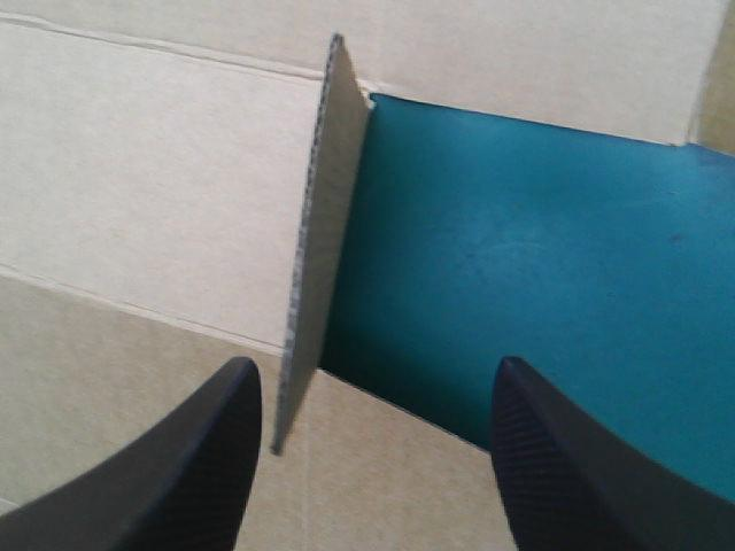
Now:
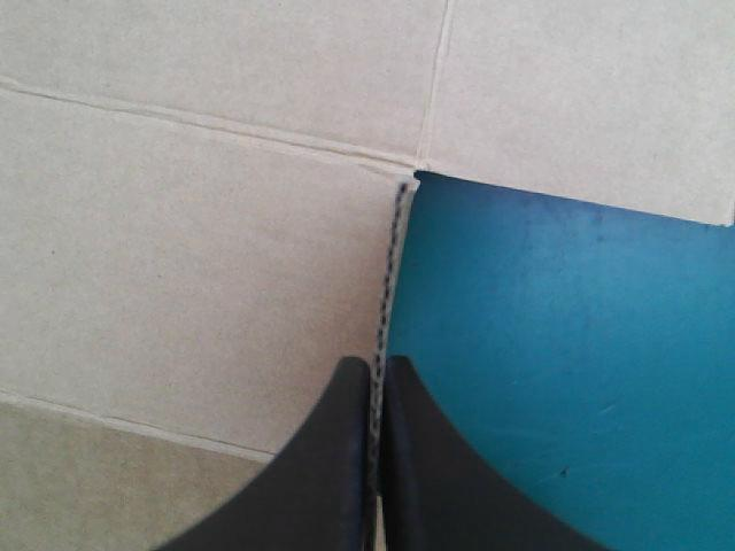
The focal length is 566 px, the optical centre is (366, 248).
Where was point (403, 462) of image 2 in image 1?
on the gripper
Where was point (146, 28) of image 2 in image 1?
out of view
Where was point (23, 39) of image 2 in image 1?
out of view
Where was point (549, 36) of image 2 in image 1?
out of view
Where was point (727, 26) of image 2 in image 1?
out of view
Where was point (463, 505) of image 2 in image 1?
on the gripper
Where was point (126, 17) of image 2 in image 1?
out of view
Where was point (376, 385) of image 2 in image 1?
on the gripper
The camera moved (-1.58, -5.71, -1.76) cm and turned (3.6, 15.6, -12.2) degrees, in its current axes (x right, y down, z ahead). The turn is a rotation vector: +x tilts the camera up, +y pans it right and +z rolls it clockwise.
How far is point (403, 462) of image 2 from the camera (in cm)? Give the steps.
Match in image 1: it moves with the camera, so can't triangulate
Depth by eye ≈ 8.0 cm
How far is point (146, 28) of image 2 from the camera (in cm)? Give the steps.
Match in image 1: out of view, so can't triangulate
Depth by eye ≈ 19.7 cm
